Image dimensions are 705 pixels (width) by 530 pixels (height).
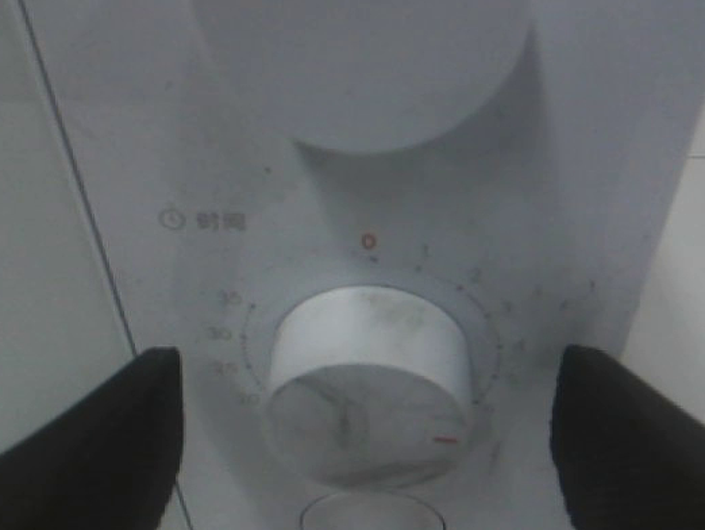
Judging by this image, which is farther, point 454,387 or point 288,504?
point 288,504

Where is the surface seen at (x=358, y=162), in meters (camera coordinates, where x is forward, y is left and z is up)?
(0.102, -0.001, 0.016)

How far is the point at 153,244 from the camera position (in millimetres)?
116

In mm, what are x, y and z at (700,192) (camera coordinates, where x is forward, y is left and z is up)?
(357, -186, 39)

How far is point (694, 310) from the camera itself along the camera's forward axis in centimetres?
29.2

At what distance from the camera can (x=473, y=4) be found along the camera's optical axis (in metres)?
0.069

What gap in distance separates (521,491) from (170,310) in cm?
8.9

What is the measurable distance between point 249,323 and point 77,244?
1.29 inches

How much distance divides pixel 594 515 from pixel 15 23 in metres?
0.110

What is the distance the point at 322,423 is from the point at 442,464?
2.3cm

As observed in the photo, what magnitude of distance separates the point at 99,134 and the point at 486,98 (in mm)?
60

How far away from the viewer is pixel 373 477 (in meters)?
0.127

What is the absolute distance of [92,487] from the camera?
0.280ft

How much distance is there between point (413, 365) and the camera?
10.9cm

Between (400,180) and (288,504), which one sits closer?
(400,180)

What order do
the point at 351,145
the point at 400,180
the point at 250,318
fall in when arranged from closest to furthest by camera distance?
the point at 351,145 → the point at 400,180 → the point at 250,318

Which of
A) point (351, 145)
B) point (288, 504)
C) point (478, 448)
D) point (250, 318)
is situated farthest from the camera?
point (288, 504)

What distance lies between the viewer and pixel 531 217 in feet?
0.348

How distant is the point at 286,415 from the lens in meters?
0.117

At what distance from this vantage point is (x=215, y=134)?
10.1cm

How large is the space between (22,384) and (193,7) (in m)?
0.104

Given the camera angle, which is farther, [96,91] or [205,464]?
[205,464]

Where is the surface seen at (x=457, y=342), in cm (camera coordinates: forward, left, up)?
(12.0, -1.8, -1.4)
